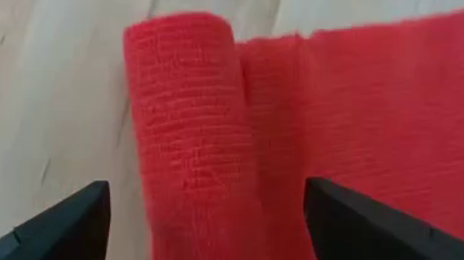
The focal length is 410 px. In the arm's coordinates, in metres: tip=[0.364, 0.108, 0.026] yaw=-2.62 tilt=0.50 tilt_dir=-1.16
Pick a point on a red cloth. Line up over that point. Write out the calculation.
Red cloth: pixel (414, 109)
Where the gripper would land: (211, 198)
Error right in the picture ~ 0.082 m
Error up in the picture ~ 0.031 m
Picture right, in the arm's axes = (cos(yaw), sin(yaw)) = (cos(-2.62), sin(-2.62)) = (-0.867, -0.498)
Picture up, in the arm's axes = (-sin(yaw), cos(yaw)) = (0.498, -0.867)
Move = error right * picture right + error up * picture up = 0.082 * (-0.867, -0.498) + 0.031 * (0.498, -0.867) = (-0.056, -0.068) m
Goal = tip + move = (0.364, 0.108) + (-0.056, -0.068) = (0.308, 0.040) m
Length of the move = sqrt((-0.056)**2 + (-0.068)**2) = 0.088 m
Lined up before the move (within 0.02 m)? 0.088 >= 0.02, so no
